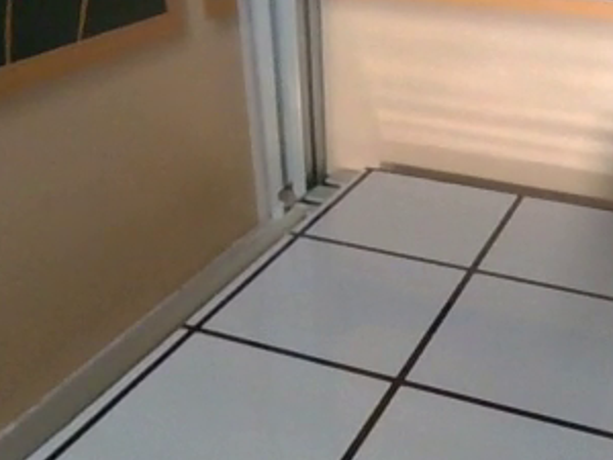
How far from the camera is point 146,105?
17.52 inches

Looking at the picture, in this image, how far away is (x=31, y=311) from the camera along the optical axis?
1.261 ft

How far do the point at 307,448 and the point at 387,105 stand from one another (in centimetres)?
29.6

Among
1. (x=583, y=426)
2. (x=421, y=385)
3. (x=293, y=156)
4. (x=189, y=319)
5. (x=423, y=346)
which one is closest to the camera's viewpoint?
(x=583, y=426)

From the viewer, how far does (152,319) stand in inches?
15.63

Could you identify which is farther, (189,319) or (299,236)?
(299,236)

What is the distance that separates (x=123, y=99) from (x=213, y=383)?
168mm

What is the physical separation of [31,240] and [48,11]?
0.332 feet

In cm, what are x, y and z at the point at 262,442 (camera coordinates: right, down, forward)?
(-1.6, 8.0, 30.1)

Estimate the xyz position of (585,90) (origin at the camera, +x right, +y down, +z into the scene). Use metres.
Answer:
(0.165, -0.082, 0.472)

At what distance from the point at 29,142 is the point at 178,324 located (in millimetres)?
104

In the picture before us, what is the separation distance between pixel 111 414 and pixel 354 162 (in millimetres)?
291

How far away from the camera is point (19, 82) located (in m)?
0.372

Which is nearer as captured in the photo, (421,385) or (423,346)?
(421,385)

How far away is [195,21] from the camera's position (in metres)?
0.476

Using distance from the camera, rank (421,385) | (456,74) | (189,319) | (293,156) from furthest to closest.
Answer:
1. (293,156)
2. (456,74)
3. (189,319)
4. (421,385)

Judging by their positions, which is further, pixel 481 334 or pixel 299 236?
pixel 299 236

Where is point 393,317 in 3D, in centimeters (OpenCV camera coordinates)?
(4.1, 4.1, 37.4)

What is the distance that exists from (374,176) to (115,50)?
176 millimetres

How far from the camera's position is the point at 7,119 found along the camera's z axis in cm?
36.8

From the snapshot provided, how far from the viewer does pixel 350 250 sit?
1.427 feet

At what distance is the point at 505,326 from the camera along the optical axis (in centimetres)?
36.2

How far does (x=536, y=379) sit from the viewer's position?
0.325 metres
